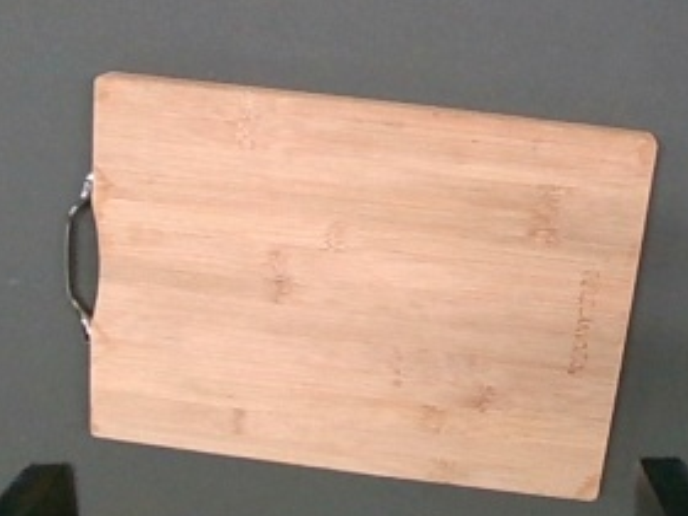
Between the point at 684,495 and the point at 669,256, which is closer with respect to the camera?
the point at 684,495

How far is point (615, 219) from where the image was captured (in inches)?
21.59

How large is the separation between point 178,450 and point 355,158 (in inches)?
9.28

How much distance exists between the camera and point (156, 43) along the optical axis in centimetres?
56.4

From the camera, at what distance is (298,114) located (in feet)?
1.825

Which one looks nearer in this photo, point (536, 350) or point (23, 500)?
point (23, 500)

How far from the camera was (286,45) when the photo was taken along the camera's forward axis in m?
0.553

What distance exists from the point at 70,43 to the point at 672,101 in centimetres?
35.7

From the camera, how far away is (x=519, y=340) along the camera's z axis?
1.909 feet

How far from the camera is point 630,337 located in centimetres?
58.3

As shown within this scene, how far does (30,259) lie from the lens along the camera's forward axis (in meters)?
0.621

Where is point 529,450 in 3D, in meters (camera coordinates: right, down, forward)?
(0.117, 0.120, 0.606)

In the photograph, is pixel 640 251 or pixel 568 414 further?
pixel 568 414

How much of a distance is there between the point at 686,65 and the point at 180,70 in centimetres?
29.6

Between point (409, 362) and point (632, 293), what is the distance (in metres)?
0.143

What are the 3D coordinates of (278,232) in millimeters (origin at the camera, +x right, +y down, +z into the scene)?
(-38, -16, 582)

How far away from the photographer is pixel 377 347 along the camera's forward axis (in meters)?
0.597

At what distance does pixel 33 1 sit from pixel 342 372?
0.292 meters

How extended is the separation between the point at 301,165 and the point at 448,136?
0.089 m

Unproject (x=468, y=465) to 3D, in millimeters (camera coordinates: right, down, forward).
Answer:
(80, 131, 615)

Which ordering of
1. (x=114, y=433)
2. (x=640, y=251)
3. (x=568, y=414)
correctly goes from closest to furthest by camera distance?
(x=640, y=251)
(x=568, y=414)
(x=114, y=433)

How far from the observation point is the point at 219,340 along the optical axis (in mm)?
612

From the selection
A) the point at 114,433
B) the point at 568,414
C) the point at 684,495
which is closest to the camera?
the point at 684,495
